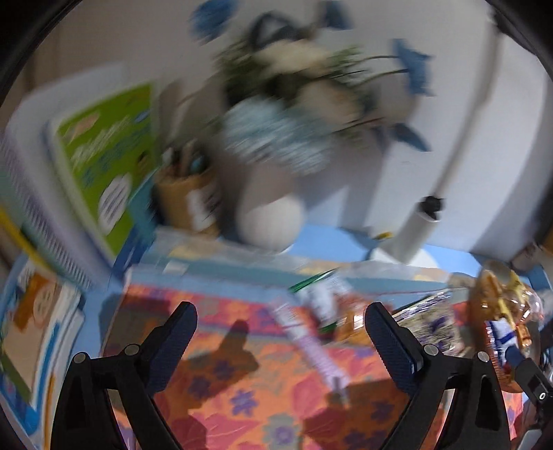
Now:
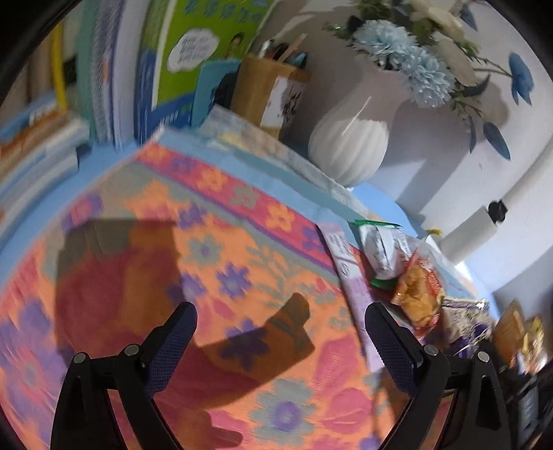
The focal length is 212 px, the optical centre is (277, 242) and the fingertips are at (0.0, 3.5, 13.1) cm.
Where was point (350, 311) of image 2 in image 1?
[306, 360]
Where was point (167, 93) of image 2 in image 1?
[117, 244]
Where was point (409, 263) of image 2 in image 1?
[344, 306]
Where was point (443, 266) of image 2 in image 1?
[393, 275]
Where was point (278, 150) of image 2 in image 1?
[217, 250]
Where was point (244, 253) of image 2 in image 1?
[223, 349]
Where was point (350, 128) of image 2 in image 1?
[260, 216]
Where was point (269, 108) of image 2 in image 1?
[195, 218]
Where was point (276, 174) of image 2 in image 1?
[223, 275]
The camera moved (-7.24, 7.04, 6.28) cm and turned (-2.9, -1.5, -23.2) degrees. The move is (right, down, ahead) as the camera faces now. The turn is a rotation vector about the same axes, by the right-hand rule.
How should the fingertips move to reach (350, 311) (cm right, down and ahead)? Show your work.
In image 1: (306, 360)
Lens distortion: too large to triangulate
Estimated depth: about 15.9 cm
Right of the camera: about 6.0 cm
Down from the camera: about 5.7 cm
From the fingertips = (right, down, depth) - fingertips = (6.0, 5.7, 15.9) - (0.0, 3.5, 13.1) = (6.0, 2.2, 2.8) cm
Between the fingers? no
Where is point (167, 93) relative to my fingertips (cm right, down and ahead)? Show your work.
In image 1: (117, 244)
Lens distortion: too large to triangulate
Estimated depth: about 16.4 cm
Right of the camera: about -11.9 cm
Down from the camera: about -16.0 cm
From the fingertips = (right, down, depth) - fingertips = (-11.9, -16.0, 16.4) - (0.0, 3.5, 13.1) = (-11.9, -19.5, 3.3) cm
Between the fingers? no
